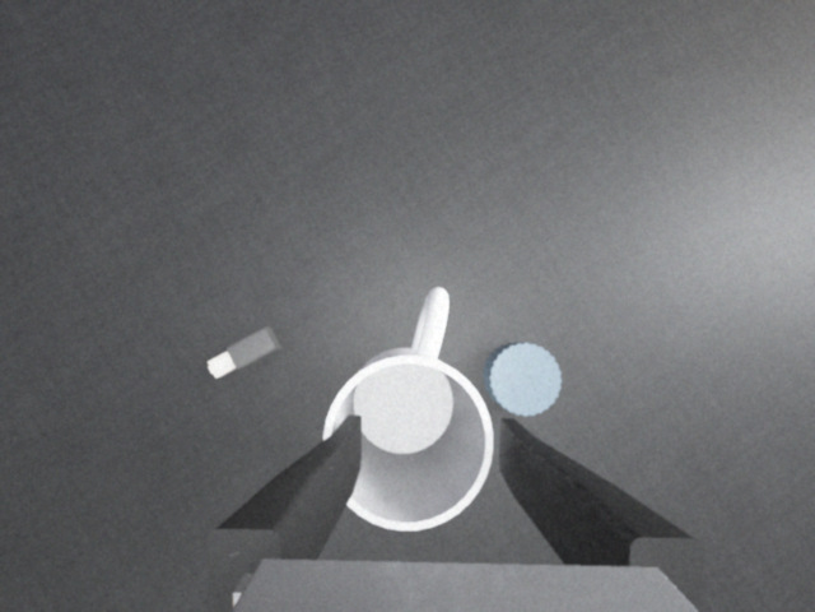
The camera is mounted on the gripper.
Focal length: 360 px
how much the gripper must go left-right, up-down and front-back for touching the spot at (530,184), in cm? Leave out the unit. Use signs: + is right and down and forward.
+7.7, -14.6, +10.1
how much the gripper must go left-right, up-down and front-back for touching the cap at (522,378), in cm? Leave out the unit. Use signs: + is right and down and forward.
+6.2, -1.5, +6.9
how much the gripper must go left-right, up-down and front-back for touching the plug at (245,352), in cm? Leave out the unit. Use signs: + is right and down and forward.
-11.3, -3.0, +6.9
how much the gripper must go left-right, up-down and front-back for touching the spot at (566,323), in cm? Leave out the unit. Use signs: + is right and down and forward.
+9.9, -4.8, +9.3
